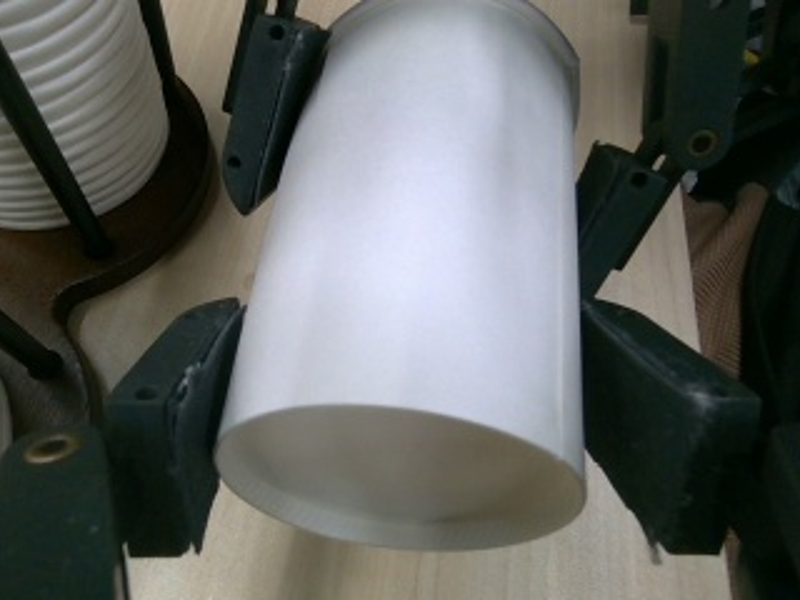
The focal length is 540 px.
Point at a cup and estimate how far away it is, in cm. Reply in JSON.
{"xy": [411, 288], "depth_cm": 6.8}
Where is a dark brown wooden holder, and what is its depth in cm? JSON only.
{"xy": [133, 236], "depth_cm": 16.4}
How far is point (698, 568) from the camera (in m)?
0.147
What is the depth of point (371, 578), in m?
0.139
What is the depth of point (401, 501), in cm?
8.3
